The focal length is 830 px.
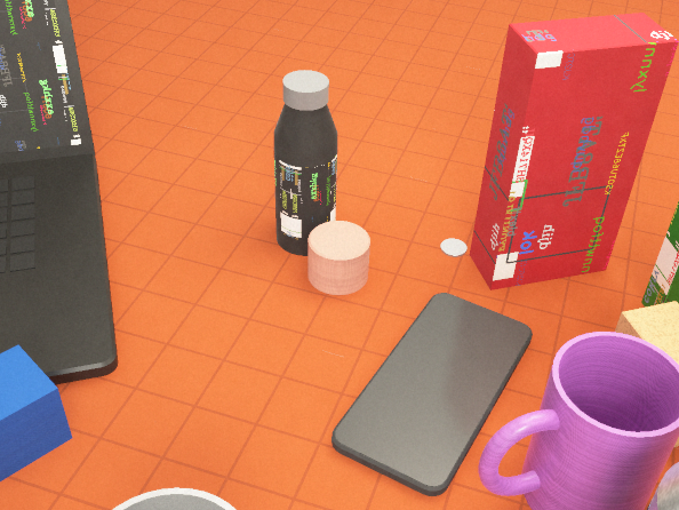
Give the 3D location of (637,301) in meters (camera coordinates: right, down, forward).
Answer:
(0.211, 0.033, 0.581)

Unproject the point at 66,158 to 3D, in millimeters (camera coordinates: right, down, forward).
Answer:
(-218, -77, 674)

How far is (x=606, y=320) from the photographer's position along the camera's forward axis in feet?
1.85

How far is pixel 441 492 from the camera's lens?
1.486ft

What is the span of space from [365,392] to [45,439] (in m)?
0.18

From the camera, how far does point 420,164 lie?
2.315ft

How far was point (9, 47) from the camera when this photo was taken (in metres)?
0.63

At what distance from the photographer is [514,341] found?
53.6 centimetres

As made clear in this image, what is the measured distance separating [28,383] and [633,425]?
0.33 metres

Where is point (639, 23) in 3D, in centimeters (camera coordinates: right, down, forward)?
(18.4, -14.2, 50.4)

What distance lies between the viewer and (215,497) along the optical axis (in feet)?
1.16

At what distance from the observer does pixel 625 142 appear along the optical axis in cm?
52.9

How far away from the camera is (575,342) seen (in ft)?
1.39

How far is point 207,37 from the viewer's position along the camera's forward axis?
0.87 meters
